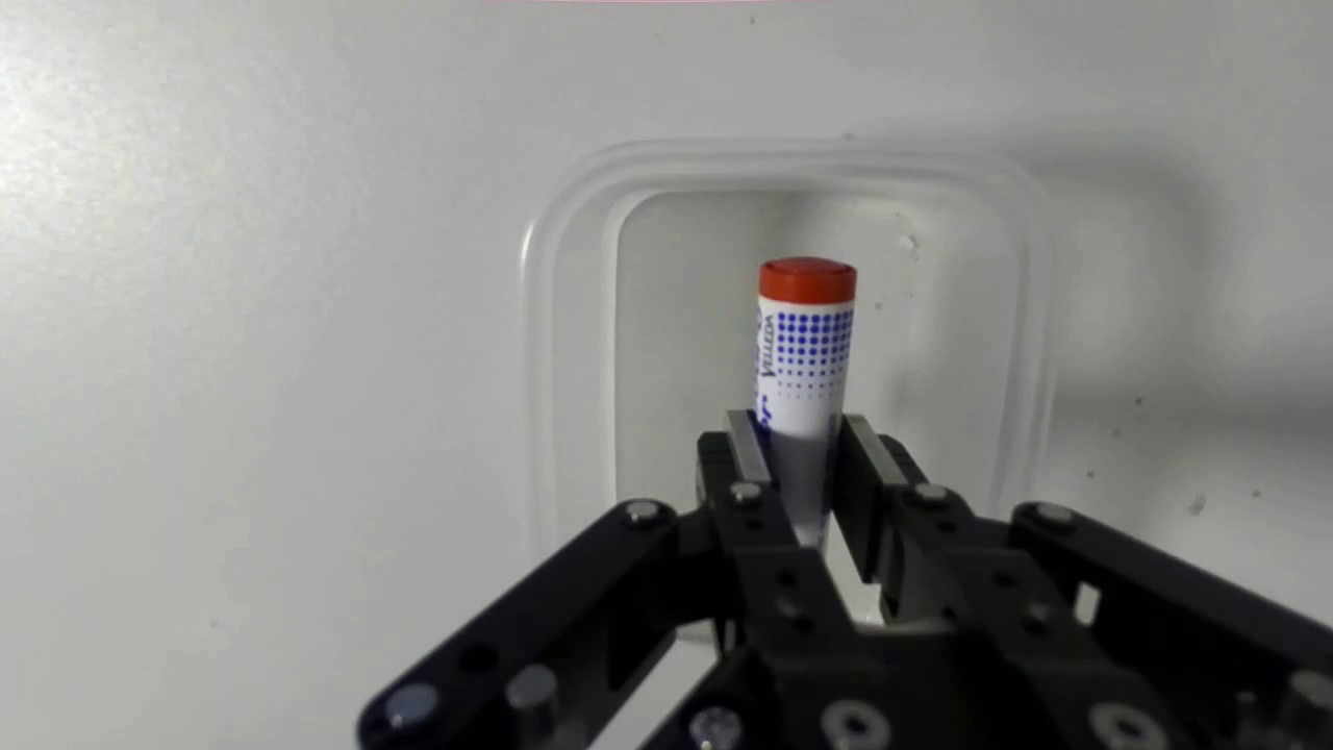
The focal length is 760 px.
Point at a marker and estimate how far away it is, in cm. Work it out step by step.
Position in the image: (807, 284)
Edge pixels: (755, 400), (841, 404)
Size in pixels = √((841 − 755)² + (404 − 400)²) = 86 px
Physical size ≈ 1.8 cm
Depth = focal length × physical size ÷ size in pixels = 760 × 1.8 ÷ 86 = 15.9 cm
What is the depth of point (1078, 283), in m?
0.209
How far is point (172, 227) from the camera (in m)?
0.214
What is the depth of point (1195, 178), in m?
0.199
